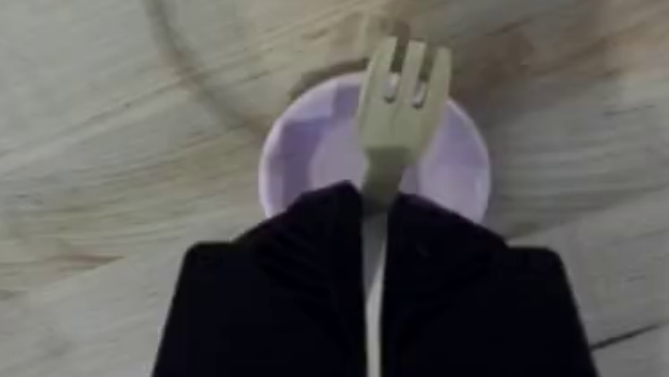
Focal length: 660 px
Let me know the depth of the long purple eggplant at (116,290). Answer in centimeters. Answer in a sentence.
I can't answer that: there isn't a long purple eggplant in the photo.
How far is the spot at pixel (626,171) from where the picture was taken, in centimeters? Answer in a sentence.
As far as I can tell, the spot at pixel (626,171) is 22.9 cm from the camera.
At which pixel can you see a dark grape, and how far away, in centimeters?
I don't see any dark grape in this image.
